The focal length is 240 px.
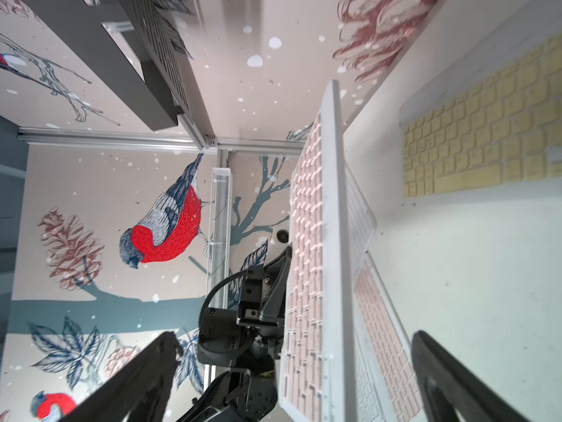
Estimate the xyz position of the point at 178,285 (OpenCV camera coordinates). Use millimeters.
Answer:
(-322, 216, 768)

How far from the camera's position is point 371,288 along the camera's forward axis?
0.449 m

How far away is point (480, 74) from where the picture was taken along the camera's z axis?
22.1cm

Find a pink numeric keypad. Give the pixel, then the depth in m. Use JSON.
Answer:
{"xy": [308, 256], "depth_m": 0.186}

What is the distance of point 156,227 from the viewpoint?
77.7 centimetres

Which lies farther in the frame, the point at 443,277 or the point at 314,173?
the point at 443,277

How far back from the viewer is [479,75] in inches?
8.80

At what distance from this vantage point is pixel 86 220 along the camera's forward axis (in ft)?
2.497

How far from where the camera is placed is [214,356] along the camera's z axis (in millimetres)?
324

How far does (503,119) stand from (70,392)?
43.50 inches

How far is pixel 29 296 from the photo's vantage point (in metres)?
0.730

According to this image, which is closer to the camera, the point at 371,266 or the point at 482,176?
the point at 482,176

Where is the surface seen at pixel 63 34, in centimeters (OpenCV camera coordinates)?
(-17.3, -13.2, 19.7)

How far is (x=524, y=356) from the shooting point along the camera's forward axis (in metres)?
0.187

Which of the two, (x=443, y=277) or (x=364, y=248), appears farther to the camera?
(x=364, y=248)

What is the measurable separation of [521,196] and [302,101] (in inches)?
19.18

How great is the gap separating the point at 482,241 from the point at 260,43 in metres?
0.436

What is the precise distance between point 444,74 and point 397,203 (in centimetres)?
17.2
